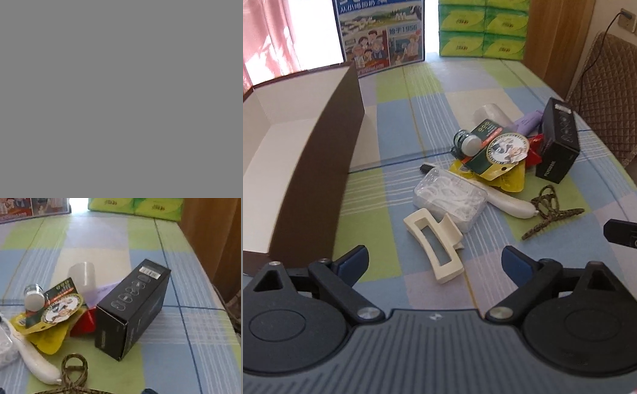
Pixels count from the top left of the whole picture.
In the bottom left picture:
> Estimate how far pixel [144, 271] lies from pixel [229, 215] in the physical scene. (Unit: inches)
Roughly 18.4 in.
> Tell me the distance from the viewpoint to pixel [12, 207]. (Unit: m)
I'd estimate 0.577 m.
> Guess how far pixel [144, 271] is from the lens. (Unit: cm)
About 34.7 cm.
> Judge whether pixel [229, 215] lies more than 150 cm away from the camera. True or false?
False
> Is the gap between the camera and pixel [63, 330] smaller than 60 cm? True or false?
True
